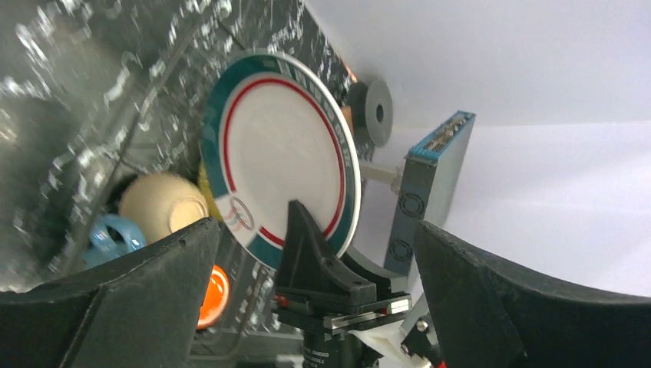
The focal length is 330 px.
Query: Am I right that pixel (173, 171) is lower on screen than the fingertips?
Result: no
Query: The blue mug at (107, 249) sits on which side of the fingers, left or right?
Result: left
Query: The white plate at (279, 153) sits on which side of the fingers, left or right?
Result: left
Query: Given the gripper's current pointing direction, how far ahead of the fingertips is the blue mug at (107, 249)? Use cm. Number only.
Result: 9.9
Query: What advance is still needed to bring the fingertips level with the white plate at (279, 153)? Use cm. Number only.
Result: 13.4
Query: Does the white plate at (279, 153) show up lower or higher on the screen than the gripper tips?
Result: higher
